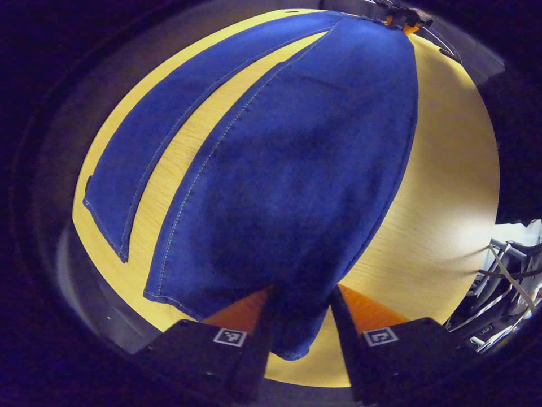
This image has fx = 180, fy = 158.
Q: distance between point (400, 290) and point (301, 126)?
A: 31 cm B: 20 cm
B
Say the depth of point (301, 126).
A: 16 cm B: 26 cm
A
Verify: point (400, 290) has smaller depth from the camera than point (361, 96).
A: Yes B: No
A
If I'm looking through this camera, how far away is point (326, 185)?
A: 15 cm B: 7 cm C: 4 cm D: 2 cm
A
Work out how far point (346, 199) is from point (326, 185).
2 cm
